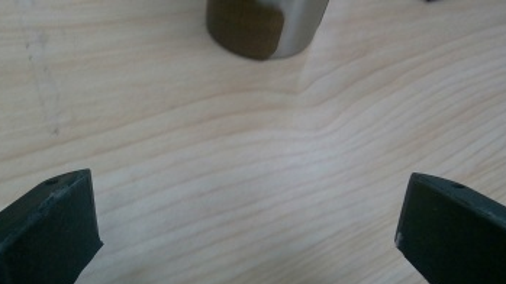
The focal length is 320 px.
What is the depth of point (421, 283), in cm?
12.2
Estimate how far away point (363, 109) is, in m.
0.17
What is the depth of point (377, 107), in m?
0.17
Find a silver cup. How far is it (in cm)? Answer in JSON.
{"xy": [266, 23], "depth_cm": 15.8}
